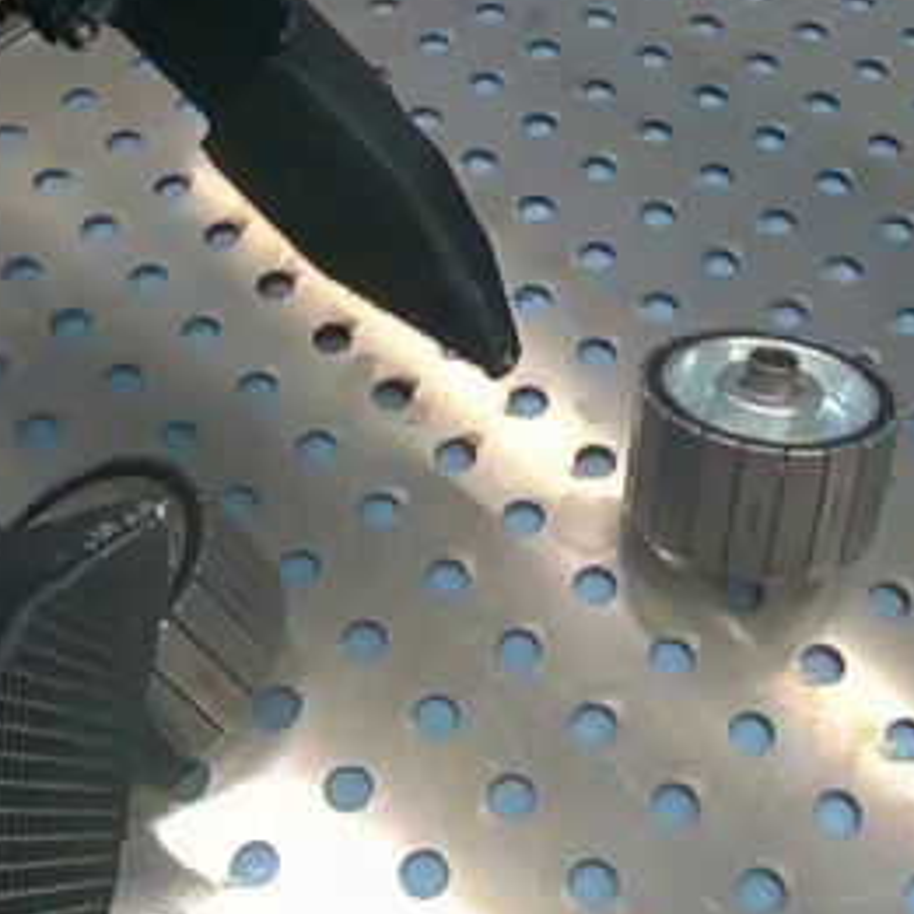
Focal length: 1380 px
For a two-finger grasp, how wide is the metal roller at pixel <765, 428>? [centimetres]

3.6 centimetres or so.

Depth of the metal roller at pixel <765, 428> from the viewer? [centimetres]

About 19.4 centimetres from the camera.

